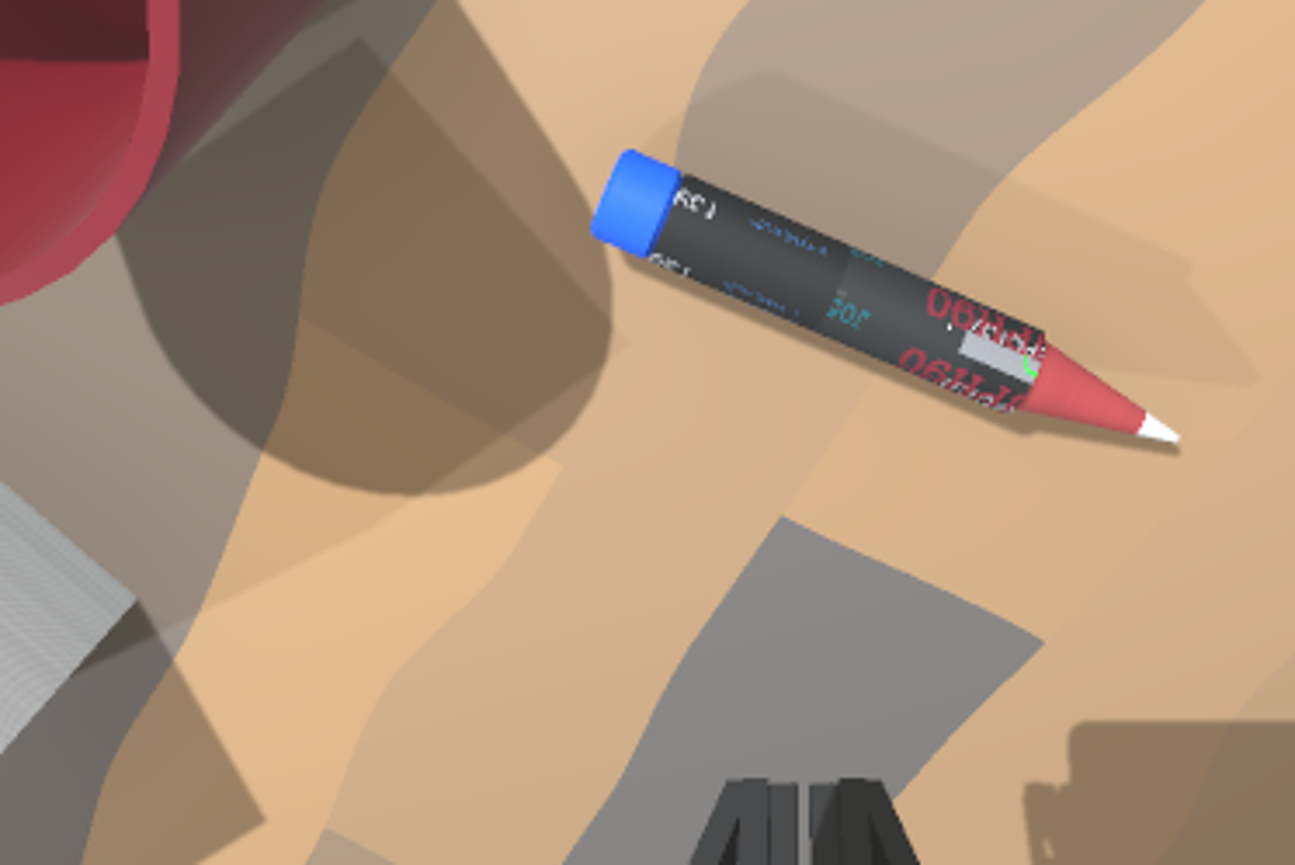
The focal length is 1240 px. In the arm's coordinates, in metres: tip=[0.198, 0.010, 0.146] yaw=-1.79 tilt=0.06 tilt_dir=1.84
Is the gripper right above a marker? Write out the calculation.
Marker: at (852, 297)
Spot straight below the gripper: (837, 283)
Error right in the picture ≈ 0.003 m
Error up in the picture ≈ -0.002 m
Picture right, in the arm's axes = (cos(yaw), sin(yaw)) = (cos(-1.79), sin(-1.79)) = (-0.217, -0.976)
Picture up, in the arm's axes = (-sin(yaw), cos(yaw)) = (0.976, -0.217)
Move = error right × picture right + error up × picture up = 0.003 × (-0.217, -0.976) + (-0.002) × (0.976, -0.217) = (-0.003, -0.002) m
Target = tip + move = (0.198, 0.010) + (-0.003, -0.002) = (0.195, 0.008) m
Length of the move = √((-0.003)² + (-0.002)²) = 0.004 m
Lined up (within 0.02 m)? 0.004 < 0.02, so yes
